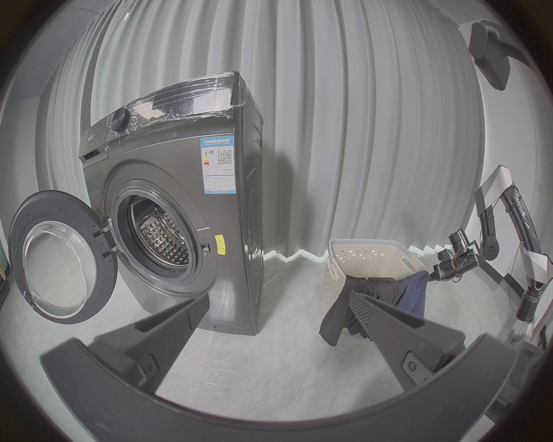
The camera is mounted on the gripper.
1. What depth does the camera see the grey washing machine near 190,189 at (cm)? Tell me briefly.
Depth: 28.7 centimetres.
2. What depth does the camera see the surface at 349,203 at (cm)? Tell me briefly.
Depth: 89.7 centimetres.
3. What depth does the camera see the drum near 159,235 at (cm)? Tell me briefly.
Depth: 53.2 centimetres.
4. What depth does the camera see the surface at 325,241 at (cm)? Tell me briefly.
Depth: 99.4 centimetres.
